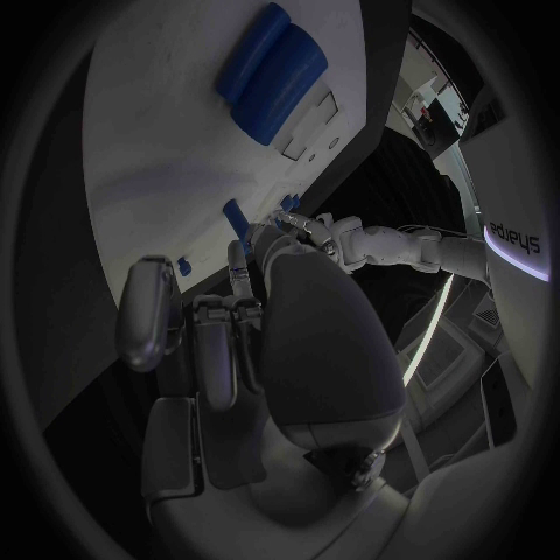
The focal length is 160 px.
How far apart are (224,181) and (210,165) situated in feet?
0.078

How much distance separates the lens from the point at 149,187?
0.240 ft

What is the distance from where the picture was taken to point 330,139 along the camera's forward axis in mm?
192

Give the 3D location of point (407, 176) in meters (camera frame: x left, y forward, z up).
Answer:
(-1.057, 0.894, 0.663)

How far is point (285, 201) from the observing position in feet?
0.887

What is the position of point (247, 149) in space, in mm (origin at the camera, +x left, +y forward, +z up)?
(25, 119, 92)

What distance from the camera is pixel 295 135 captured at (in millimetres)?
120

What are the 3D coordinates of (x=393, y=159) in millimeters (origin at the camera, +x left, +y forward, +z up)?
(-934, 899, 767)

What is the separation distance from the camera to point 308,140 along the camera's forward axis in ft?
0.458

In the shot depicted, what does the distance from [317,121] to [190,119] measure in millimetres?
116

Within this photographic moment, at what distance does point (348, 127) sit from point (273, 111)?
0.717ft

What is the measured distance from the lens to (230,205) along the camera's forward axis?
0.149 m

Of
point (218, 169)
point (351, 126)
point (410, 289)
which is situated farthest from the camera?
point (410, 289)

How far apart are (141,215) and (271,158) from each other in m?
0.134

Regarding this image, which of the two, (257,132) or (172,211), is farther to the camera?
(172,211)

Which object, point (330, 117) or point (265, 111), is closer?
point (265, 111)

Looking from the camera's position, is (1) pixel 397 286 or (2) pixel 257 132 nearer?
(2) pixel 257 132

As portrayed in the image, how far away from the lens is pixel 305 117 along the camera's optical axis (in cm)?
10.6

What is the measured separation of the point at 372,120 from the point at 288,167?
0.813 ft

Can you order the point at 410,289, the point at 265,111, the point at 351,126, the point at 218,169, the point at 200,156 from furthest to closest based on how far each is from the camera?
the point at 410,289 > the point at 351,126 > the point at 218,169 > the point at 200,156 > the point at 265,111

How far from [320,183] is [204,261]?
1.055ft

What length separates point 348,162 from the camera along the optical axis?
1.290ft

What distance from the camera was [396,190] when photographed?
938 millimetres
